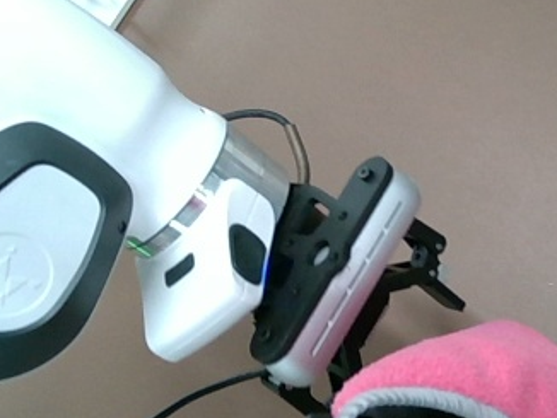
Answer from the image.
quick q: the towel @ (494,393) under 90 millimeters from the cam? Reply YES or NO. NO
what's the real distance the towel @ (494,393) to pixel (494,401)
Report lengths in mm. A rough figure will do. approximately 2 millimeters
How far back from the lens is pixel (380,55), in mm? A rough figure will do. approximately 675 millimeters
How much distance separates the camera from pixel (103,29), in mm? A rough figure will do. approximately 329 millimeters
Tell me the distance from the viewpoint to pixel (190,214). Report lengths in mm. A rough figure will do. approximately 347 millimeters
